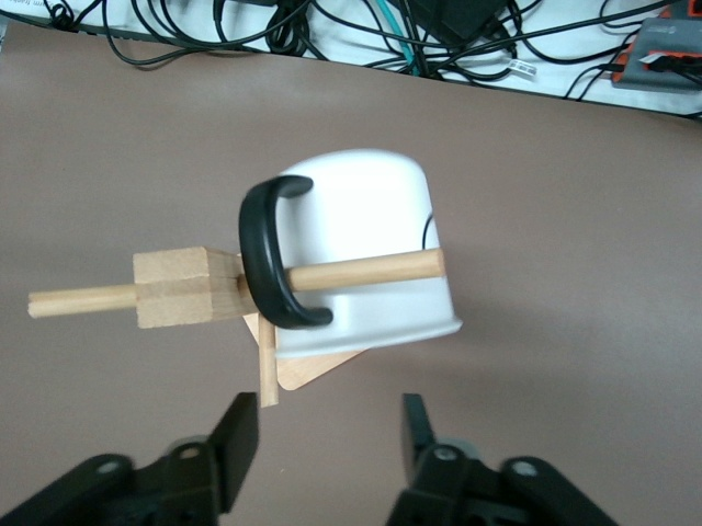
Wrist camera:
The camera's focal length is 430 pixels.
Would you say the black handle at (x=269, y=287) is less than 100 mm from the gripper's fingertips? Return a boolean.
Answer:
True
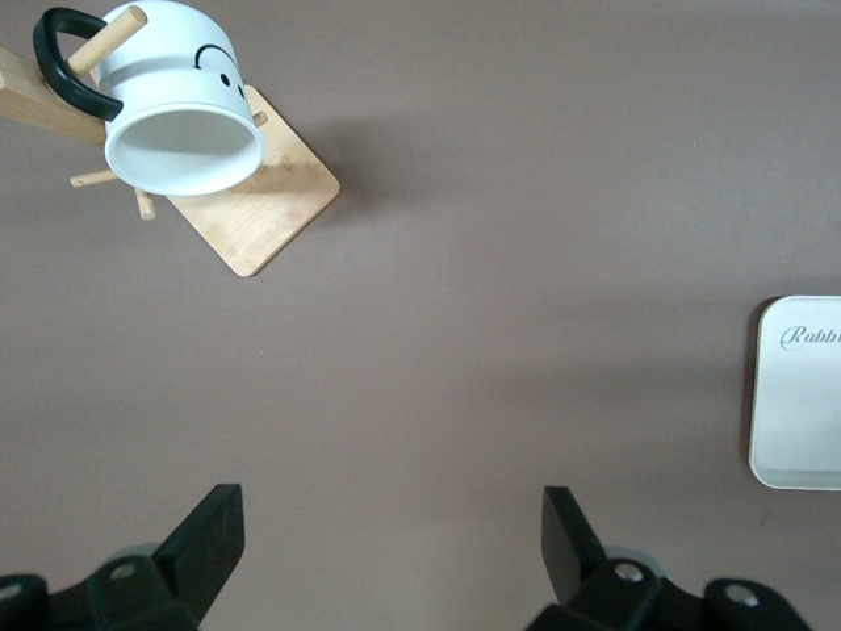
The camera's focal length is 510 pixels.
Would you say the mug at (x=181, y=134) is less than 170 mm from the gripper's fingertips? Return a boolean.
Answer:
False
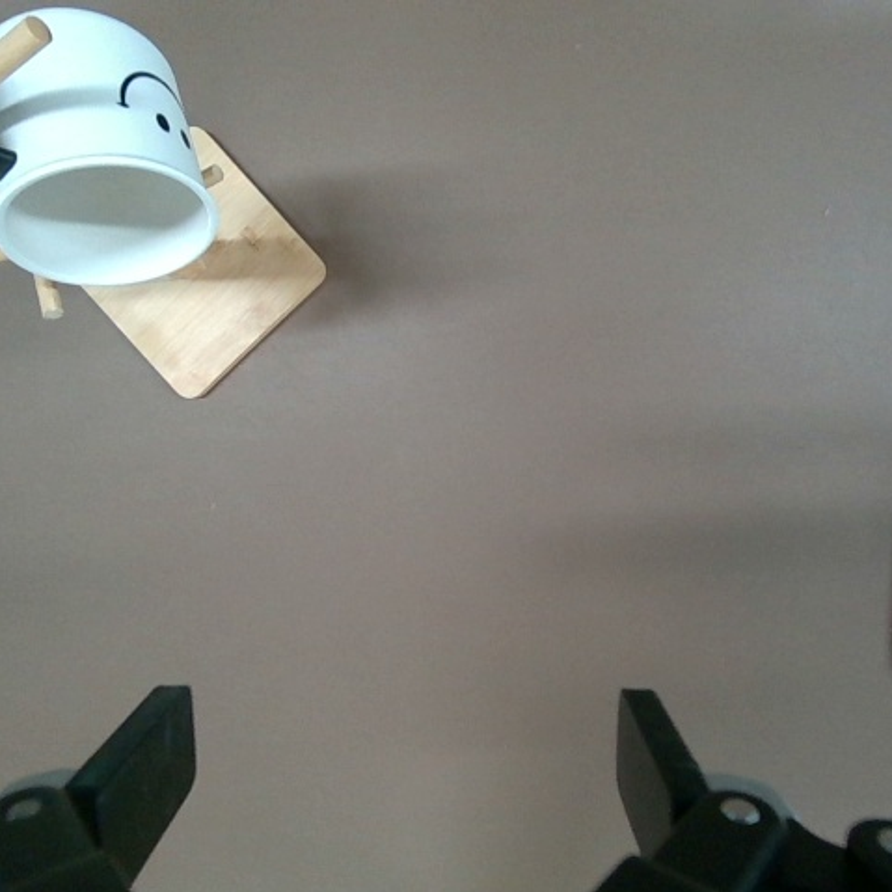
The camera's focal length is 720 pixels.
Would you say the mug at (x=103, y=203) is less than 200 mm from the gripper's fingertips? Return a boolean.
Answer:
False
